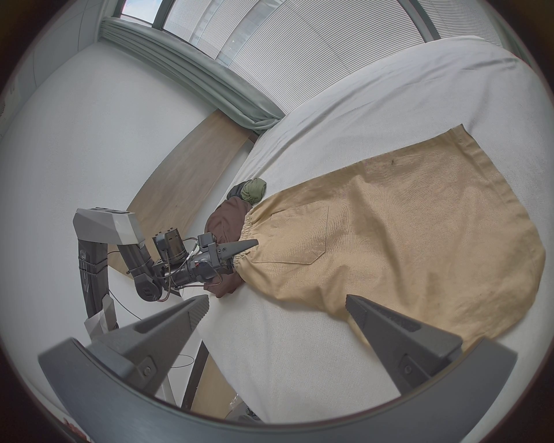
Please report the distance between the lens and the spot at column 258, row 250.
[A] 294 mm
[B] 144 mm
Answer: A
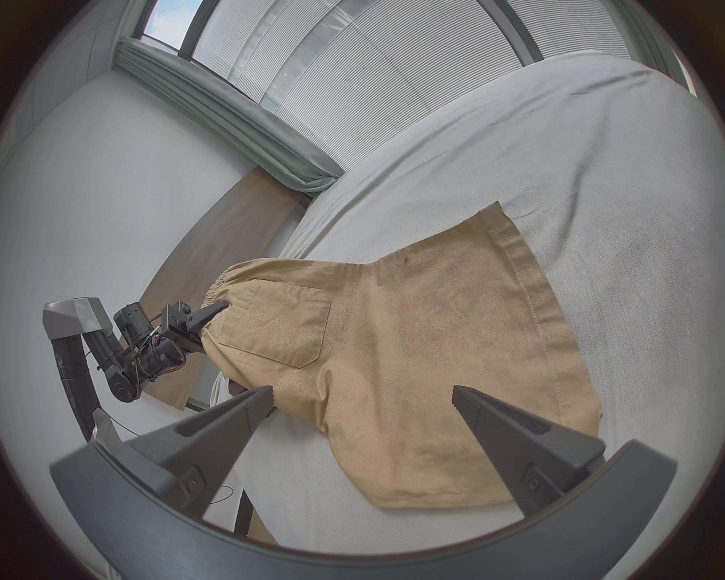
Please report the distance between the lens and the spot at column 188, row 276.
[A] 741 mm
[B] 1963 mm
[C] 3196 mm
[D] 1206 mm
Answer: A
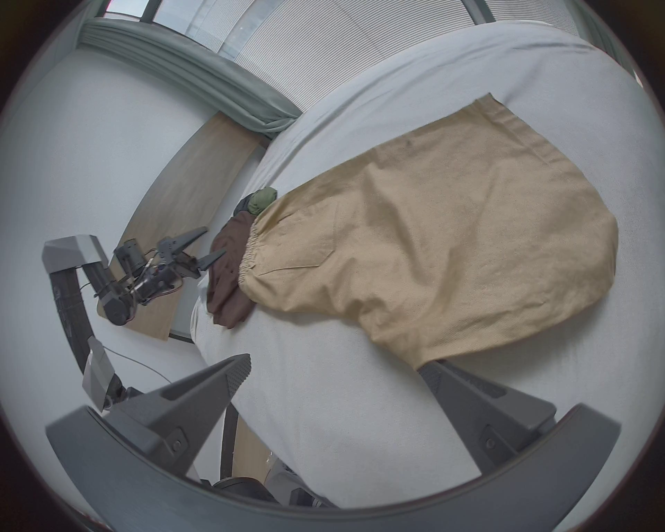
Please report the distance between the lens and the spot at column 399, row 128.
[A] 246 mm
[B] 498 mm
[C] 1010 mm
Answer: A
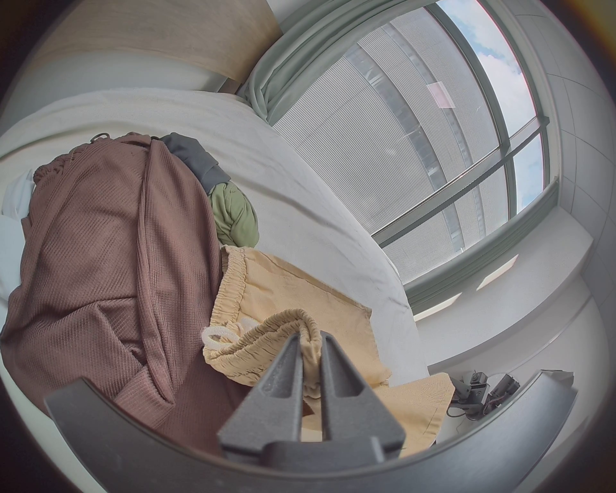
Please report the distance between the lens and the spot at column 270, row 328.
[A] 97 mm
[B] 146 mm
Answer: A
